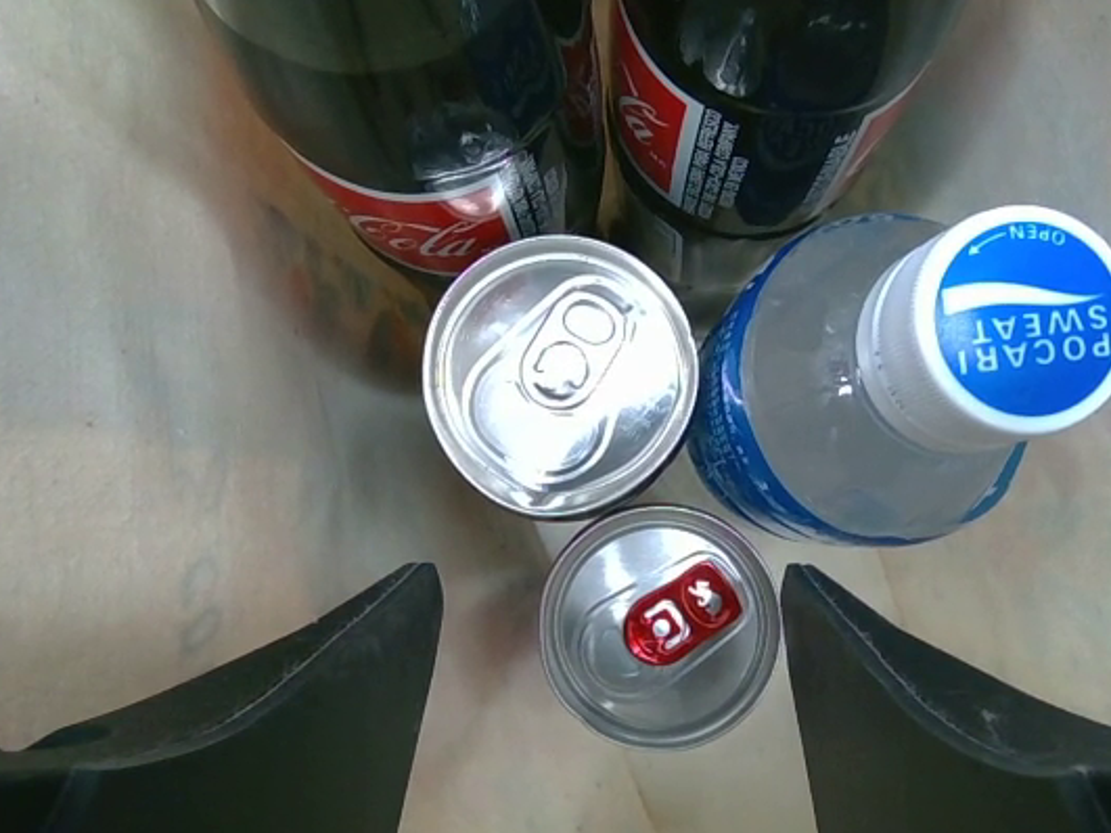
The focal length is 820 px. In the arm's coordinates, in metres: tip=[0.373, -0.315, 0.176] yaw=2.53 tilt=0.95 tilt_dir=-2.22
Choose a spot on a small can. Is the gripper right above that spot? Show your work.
Small can: at (660, 603)
Going straight down, the gripper lands at: (607, 580)
Offset right in the image: about 0.011 m
Offset up in the image: about -0.005 m
Image right, in the arm's axes = (cos(yaw), sin(yaw)) = (cos(2.53), sin(2.53)) = (-0.819, 0.574)
Image up, in the arm's axes = (-sin(yaw), cos(yaw)) = (-0.574, -0.819)
Move = offset right * image right + offset up * image up = 0.011 * (-0.819, 0.574) + (-0.005) * (-0.574, -0.819) = (-0.006, 0.010) m
Goal = tip + move = (0.373, -0.315) + (-0.006, 0.010) = (0.367, -0.305) m
Distance to move = sqrt((-0.006)^2 + 0.010^2) = 0.012 m
Lined up (within 0.02 m)? 0.012 < 0.02, so yes
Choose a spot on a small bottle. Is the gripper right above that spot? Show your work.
Small bottle: at (886, 367)
Going straight down, the gripper lands at: (607, 580)
Offset right in the image: about 0.038 m
Offset up in the image: about 0.031 m
Image right, in the arm's axes = (cos(yaw), sin(yaw)) = (cos(2.53), sin(2.53)) = (-0.819, 0.574)
Image up, in the arm's axes = (-sin(yaw), cos(yaw)) = (-0.574, -0.819)
Move = offset right * image right + offset up * image up = 0.038 * (-0.819, 0.574) + 0.031 * (-0.574, -0.819) = (-0.049, -0.004) m
Goal = tip + move = (0.373, -0.315) + (-0.049, -0.004) = (0.324, -0.319) m
Distance to move = sqrt((-0.049)^2 + (-0.004)^2) = 0.049 m
Lined up (within 0.02 m)? 0.049 >= 0.02, so no
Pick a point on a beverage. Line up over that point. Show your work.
Beverage: at (425, 95)
Going straight down, the gripper lands at: (607, 580)
Offset right in the image: about -0.026 m
Offset up in the image: about 0.072 m
Image right, in the arm's axes = (cos(yaw), sin(yaw)) = (cos(2.53), sin(2.53)) = (-0.819, 0.574)
Image up, in the arm's axes = (-sin(yaw), cos(yaw)) = (-0.574, -0.819)
Move = offset right * image right + offset up * image up = -0.026 * (-0.819, 0.574) + 0.072 * (-0.574, -0.819) = (-0.020, -0.074) m
Goal = tip + move = (0.373, -0.315) + (-0.020, -0.074) = (0.353, -0.389) m
Distance to move = sqrt((-0.020)^2 + (-0.074)^2) = 0.077 m
Lined up to begin with (within 0.02 m)? 0.077 >= 0.02, so no
